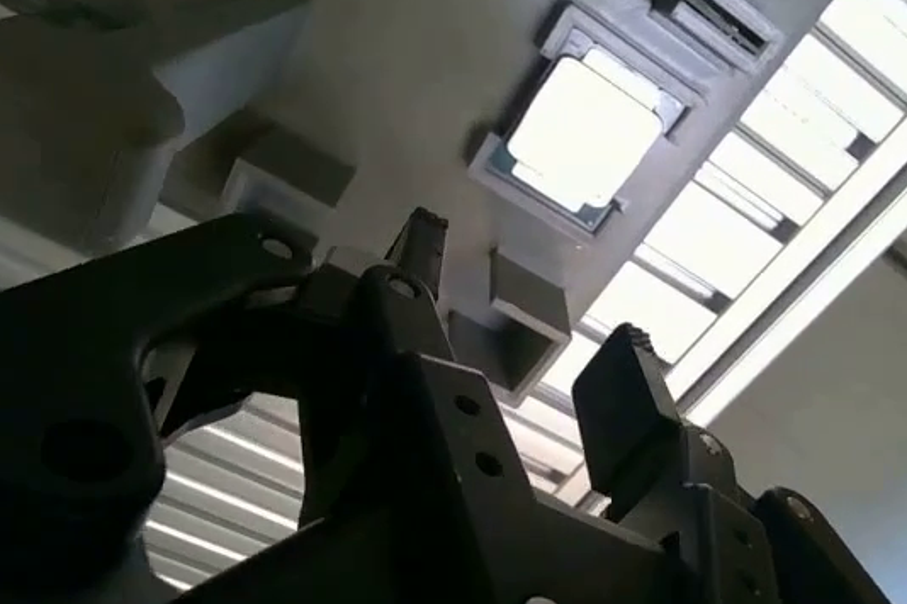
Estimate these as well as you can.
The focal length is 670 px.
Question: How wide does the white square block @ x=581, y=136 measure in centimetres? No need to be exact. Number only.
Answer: 4

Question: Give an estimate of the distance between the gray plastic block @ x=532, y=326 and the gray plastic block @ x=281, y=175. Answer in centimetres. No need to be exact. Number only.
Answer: 10

